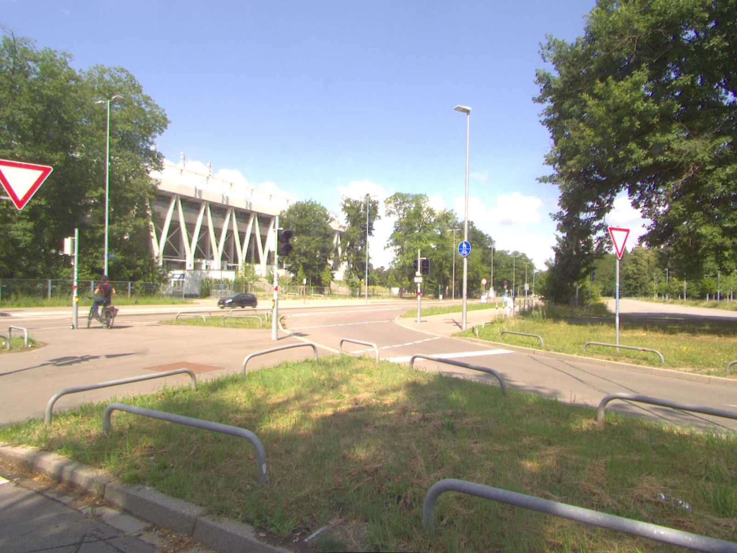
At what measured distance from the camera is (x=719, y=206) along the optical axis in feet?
53.3

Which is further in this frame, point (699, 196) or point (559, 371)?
point (699, 196)

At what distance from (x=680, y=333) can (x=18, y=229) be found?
45.2m

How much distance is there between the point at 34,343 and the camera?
36.2 feet

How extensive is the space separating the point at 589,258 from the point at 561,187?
16210 mm

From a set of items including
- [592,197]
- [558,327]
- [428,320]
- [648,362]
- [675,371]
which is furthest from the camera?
[428,320]

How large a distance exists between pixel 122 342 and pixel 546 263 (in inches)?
1262

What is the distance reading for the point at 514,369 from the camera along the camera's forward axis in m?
8.98

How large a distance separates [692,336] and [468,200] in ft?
29.9

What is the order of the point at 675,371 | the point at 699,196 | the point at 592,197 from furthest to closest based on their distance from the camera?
the point at 592,197, the point at 699,196, the point at 675,371

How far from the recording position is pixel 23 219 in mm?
38810

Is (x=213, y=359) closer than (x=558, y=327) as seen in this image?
Yes

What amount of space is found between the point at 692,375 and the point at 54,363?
475 inches

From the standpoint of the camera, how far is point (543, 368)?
932 cm

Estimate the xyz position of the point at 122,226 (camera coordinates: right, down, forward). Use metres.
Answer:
(-26.94, -5.31, 49.65)

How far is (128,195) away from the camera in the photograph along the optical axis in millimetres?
43999

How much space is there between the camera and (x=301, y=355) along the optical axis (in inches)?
395

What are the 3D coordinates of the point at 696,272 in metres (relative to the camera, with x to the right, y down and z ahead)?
(11.19, -0.13, 15.43)

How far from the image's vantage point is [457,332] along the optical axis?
17.2 metres

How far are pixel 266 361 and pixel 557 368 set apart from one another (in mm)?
6043

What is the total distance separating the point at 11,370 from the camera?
7.77 meters

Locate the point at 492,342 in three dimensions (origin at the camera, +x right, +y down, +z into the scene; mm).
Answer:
(3689, 1880, 13366)

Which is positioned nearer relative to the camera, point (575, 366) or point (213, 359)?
point (213, 359)
